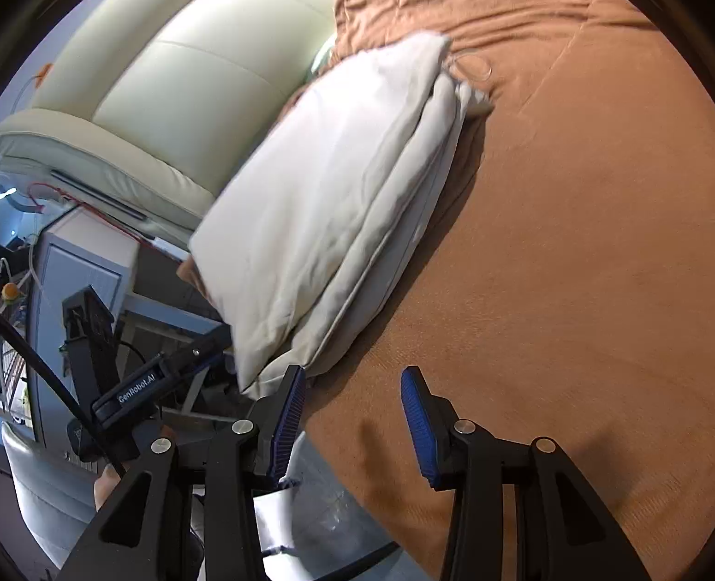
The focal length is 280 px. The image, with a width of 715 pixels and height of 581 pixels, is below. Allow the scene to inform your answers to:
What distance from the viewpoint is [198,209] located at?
0.492 m

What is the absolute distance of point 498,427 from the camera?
14.9 centimetres

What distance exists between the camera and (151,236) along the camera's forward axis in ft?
1.505

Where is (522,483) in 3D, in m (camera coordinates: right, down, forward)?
(0.049, 0.056, 0.060)

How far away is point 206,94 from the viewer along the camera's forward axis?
40.0cm

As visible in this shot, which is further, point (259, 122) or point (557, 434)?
point (259, 122)

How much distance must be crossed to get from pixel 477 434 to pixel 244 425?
0.070 metres

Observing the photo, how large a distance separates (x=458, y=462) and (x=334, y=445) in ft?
0.556

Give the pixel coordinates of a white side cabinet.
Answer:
(84, 260)

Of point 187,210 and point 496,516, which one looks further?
point 187,210

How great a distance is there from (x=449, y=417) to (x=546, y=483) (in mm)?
41

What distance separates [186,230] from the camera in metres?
0.500

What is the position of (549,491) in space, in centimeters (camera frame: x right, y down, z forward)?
(4.9, 5.0, 4.7)

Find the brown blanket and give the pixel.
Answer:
(563, 266)

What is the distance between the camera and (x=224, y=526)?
42mm

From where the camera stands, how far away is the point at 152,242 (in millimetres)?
459

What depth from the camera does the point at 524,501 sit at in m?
0.054

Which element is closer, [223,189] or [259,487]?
[259,487]

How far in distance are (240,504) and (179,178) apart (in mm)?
572
